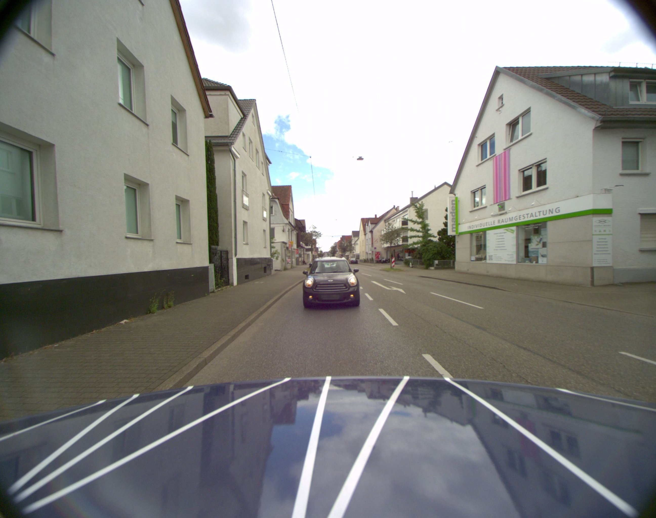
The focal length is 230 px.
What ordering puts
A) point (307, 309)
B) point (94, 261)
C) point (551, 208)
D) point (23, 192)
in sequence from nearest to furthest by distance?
1. point (23, 192)
2. point (94, 261)
3. point (307, 309)
4. point (551, 208)

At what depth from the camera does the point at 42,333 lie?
376 cm

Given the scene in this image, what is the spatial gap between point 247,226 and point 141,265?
875cm

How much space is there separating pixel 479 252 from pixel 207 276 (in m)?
19.5

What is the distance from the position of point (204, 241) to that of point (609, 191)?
1637 cm

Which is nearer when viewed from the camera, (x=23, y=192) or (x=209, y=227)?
(x=23, y=192)

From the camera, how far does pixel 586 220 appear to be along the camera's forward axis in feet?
31.8

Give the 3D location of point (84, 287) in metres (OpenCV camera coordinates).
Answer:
(-4.69, 0.50, 4.41)

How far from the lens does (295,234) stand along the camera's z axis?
3722 cm

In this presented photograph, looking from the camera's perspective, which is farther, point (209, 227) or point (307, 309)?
point (209, 227)

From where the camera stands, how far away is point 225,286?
1174 cm

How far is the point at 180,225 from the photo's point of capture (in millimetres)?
7842

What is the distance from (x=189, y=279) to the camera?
7.89 m

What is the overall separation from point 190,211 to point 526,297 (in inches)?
514

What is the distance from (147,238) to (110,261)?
125 centimetres

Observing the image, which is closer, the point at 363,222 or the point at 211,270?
the point at 211,270

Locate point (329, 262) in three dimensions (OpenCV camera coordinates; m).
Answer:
(0.01, 0.03, 8.35)

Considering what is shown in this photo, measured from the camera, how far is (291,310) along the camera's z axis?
296 inches

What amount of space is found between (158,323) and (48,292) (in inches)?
84.6

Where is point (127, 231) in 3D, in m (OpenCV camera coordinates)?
(-5.17, -0.76, 5.90)

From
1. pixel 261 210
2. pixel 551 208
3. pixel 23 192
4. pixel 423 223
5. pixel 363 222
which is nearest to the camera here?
pixel 23 192

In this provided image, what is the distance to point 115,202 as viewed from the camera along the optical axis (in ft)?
16.8

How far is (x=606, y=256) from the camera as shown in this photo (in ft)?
31.1
